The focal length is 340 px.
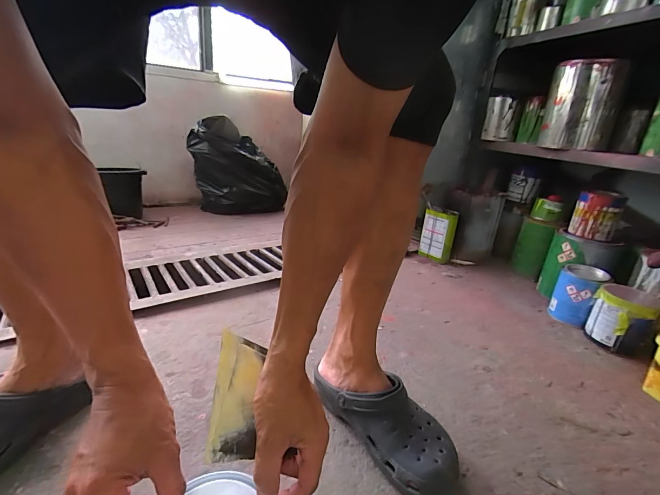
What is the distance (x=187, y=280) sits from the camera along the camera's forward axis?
97.9 centimetres

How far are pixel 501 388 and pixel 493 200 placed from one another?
75.6cm

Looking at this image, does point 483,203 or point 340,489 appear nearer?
point 340,489

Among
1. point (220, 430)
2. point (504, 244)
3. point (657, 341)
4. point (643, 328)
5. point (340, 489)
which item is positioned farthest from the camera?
point (504, 244)

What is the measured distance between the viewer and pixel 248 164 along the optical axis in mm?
1834

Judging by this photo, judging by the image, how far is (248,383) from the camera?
1.274ft

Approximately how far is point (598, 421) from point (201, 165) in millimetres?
1820

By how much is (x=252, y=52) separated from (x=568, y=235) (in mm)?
2040

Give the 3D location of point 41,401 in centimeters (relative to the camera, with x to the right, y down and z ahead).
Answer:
(-41.0, 21.9, 48.8)

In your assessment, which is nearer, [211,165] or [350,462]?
[350,462]

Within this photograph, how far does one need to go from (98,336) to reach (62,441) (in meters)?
0.330

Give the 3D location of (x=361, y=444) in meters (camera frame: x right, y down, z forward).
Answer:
(0.047, 0.294, 0.512)

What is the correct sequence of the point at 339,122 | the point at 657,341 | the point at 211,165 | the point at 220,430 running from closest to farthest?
the point at 339,122 → the point at 220,430 → the point at 657,341 → the point at 211,165

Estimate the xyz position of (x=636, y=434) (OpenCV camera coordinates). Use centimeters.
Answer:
(49.9, 30.5, 55.8)

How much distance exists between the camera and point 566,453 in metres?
0.529

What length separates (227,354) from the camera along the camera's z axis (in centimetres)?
40.0

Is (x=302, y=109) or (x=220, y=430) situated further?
(x=302, y=109)

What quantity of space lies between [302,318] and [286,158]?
2.189m

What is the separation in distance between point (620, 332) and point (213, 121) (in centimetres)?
174.4

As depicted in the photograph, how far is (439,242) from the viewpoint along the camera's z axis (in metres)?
1.213

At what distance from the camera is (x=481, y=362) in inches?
28.18

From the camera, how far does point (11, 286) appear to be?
0.446 m

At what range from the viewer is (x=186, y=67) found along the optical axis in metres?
1.960
